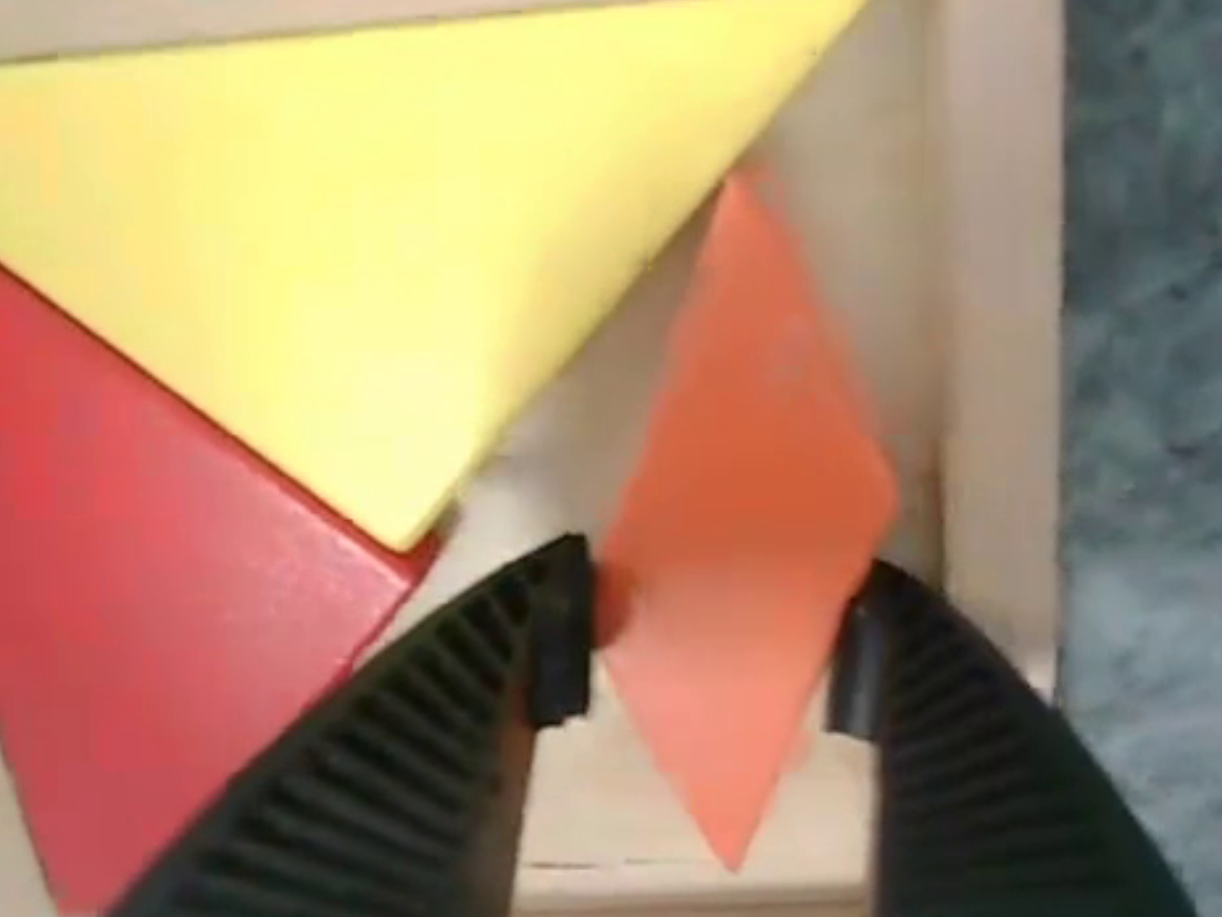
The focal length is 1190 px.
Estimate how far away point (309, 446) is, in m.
0.13
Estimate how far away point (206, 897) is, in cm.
8.0
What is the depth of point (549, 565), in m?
0.12
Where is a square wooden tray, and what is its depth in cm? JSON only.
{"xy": [915, 154], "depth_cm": 12.0}
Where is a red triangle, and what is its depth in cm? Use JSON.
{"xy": [159, 602], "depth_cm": 14.0}
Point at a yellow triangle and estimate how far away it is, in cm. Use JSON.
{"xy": [354, 235], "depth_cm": 12.4}
